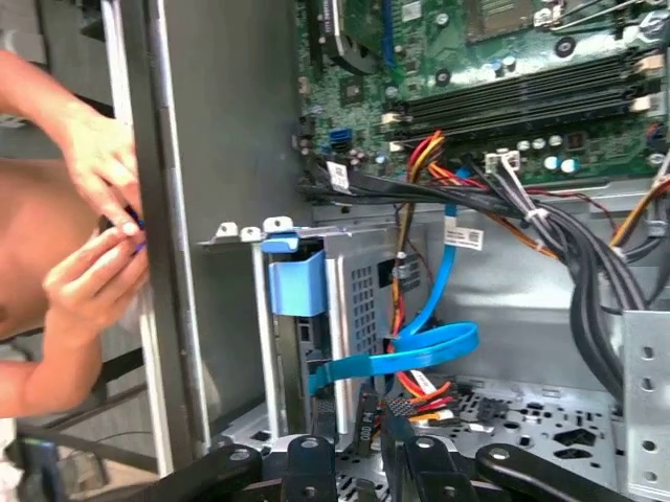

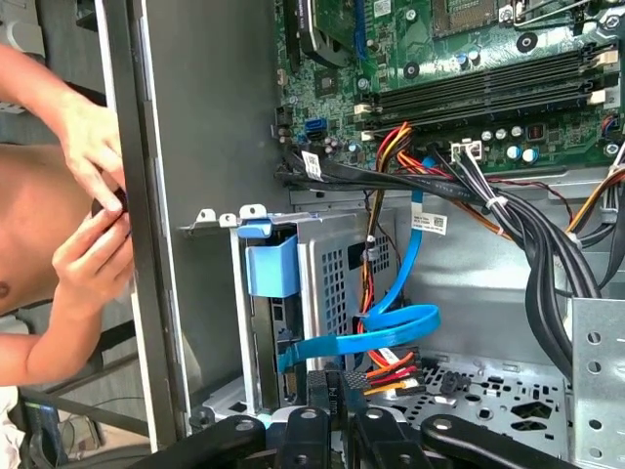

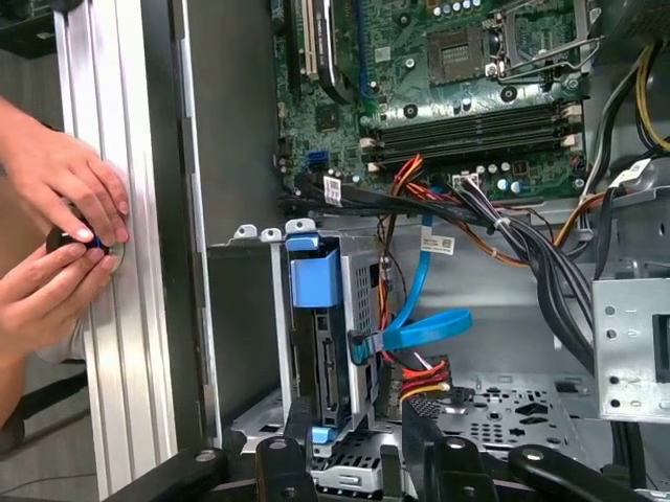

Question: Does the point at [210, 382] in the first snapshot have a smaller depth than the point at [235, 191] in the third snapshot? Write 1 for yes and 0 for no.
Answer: 1

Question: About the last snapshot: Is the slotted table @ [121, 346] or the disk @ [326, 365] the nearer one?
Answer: the disk

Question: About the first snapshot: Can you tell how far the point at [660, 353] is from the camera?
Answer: 12.4 centimetres

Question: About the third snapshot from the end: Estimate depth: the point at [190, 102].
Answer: 22.9 centimetres

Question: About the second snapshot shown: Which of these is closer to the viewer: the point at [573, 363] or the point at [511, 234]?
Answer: the point at [573, 363]

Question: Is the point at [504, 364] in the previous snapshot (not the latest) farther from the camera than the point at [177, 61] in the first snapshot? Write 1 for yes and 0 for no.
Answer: 1

